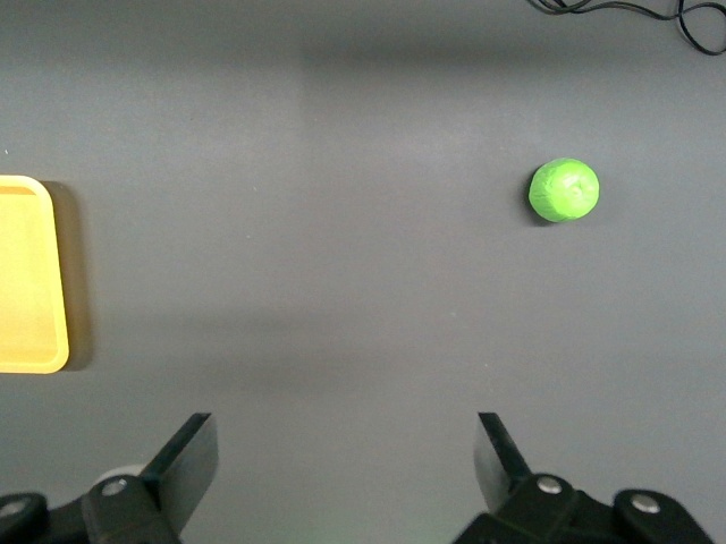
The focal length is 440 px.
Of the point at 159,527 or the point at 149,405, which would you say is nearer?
the point at 159,527

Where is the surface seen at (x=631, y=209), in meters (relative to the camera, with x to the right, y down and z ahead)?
(0.340, -0.083, 0.558)

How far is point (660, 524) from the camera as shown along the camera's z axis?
0.09m

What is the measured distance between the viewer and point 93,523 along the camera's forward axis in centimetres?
9.3

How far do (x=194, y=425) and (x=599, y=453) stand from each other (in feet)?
2.15

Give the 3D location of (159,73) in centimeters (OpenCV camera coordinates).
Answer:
(-25.8, -25.1, 54.4)

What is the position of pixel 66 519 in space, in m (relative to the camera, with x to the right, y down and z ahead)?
(-0.070, 0.057, 0.101)

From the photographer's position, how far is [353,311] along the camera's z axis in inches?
23.33

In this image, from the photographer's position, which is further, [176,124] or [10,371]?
[10,371]

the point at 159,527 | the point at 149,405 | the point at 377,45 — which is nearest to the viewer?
the point at 159,527

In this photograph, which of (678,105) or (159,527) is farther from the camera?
(678,105)

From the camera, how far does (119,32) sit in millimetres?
536

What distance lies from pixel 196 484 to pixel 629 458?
679 mm

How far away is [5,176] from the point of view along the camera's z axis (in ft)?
1.80

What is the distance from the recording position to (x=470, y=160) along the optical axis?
0.55 metres

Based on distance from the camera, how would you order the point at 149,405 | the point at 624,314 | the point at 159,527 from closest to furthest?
the point at 159,527 → the point at 624,314 → the point at 149,405

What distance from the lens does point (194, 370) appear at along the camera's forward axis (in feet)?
2.02

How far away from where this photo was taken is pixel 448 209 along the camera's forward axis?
1.852 feet

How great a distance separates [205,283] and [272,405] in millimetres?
194

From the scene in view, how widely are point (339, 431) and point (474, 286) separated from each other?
280 millimetres

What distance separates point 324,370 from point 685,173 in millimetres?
532

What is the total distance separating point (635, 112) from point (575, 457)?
18.56 inches

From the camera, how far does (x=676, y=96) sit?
20.99 inches
